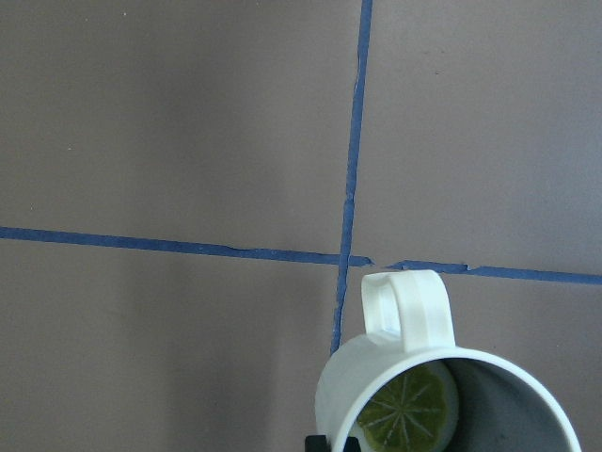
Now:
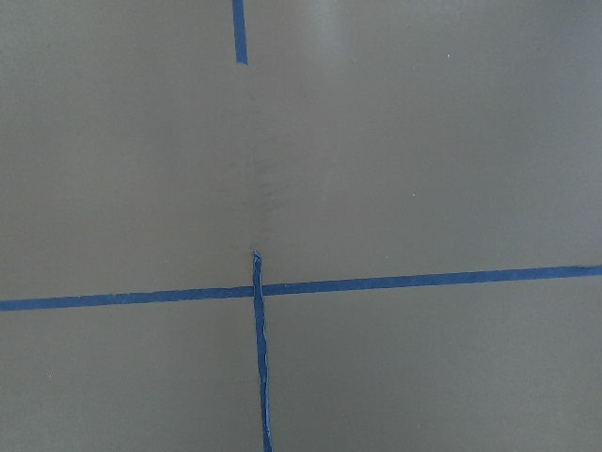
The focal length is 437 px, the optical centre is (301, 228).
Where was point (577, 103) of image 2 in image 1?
[250, 86]
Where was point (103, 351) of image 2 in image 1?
out of view
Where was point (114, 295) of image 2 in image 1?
out of view
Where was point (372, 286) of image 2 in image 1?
[14, 237]
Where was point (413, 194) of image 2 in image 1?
[70, 148]
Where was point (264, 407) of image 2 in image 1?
out of view
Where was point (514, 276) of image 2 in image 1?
[166, 247]
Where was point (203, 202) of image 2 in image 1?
out of view
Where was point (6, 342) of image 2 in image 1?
out of view
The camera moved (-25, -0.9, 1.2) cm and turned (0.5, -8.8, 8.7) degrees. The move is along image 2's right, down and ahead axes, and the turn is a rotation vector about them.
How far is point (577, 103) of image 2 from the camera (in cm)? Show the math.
Match in image 1: (250, 86)
Lens distortion: small
Without the rotation = (250, 86) rotated by (-0.5, 8.8, -8.7) degrees = (297, 96)
Disparity in x = 297 − 577 = -280 px
Pixels from centre = 297 − 301 = -4 px
Depth = (focal length × move right − pixels from centre × move ahead) / disparity = (437 × (-25) − (-4) × 1.2) / (-280) = (-10925 − (-4.8)) / (-280) = -10920.2 / (-280) = 39.0 cm
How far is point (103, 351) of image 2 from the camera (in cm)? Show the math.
Match in image 1: out of view, so can't triangulate
Depth ≈ 41.2 cm
